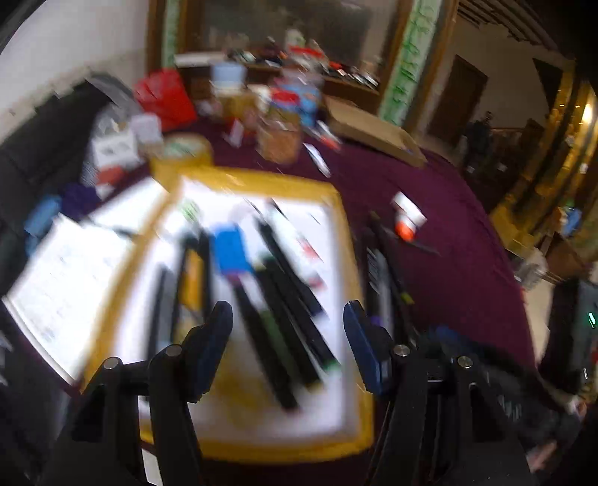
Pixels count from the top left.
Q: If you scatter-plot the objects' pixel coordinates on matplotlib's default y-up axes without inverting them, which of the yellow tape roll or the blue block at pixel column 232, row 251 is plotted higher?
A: the blue block
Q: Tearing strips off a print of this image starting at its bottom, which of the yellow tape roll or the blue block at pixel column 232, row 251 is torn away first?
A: the blue block
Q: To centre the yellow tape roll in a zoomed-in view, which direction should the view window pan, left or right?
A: left
